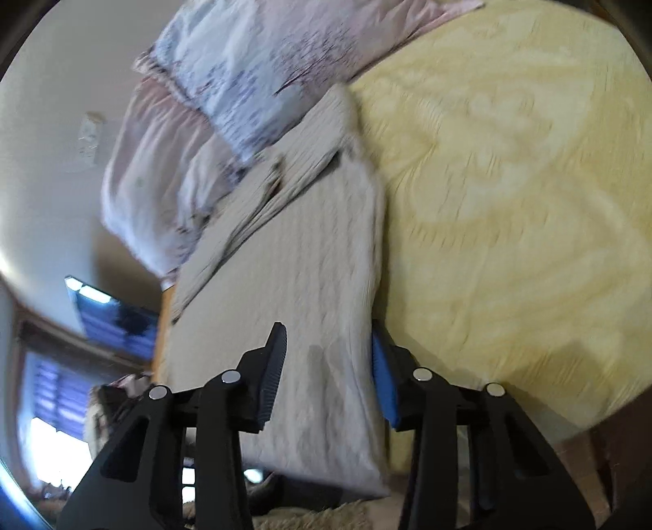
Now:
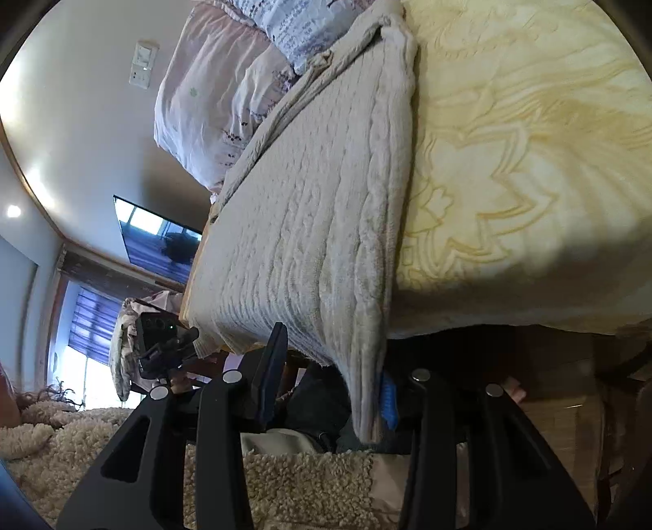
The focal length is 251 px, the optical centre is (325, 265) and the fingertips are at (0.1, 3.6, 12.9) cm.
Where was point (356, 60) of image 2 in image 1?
[310, 183]
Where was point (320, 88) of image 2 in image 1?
[276, 211]
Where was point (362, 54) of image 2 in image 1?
[316, 178]
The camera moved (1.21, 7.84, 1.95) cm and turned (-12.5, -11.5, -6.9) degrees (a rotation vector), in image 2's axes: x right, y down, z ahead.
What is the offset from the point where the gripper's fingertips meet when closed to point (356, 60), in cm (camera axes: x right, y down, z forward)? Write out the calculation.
Match in image 1: (310, 183)
Lens distortion: too large to triangulate
Estimated depth ≈ 18.0 cm
Right of the camera ≈ 3.0 cm
Down from the camera ≈ -19.6 cm
Offset = (right, down, depth) - fingertips = (3.0, -19.6, 18.0) - (0.1, 3.6, 12.9) = (2.9, -23.2, 5.1) cm
Between the fingers? no
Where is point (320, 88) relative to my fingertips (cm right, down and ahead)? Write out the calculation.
Match in image 1: (276, 211)
Lens distortion: too large to triangulate
Estimated depth ≈ 22.5 cm
Right of the camera ≈ -0.5 cm
Down from the camera ≈ -19.3 cm
Offset = (right, down, depth) - fingertips = (-0.5, -19.3, 22.5) - (0.1, 3.6, 12.9) = (-0.6, -22.9, 9.6) cm
Between the fingers? no
